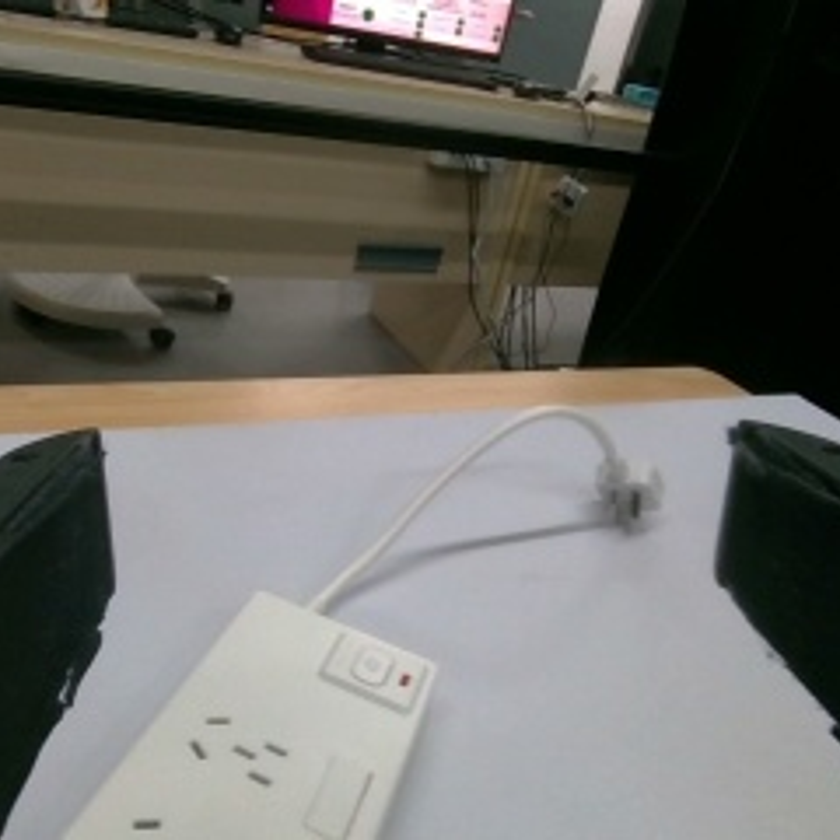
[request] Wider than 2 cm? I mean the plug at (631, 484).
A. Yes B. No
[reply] A
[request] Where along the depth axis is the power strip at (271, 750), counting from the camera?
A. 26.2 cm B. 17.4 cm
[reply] A
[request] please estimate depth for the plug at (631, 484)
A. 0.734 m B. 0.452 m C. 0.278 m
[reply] B
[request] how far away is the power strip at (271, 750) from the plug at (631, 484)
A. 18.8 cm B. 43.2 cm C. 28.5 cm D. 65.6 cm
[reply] C
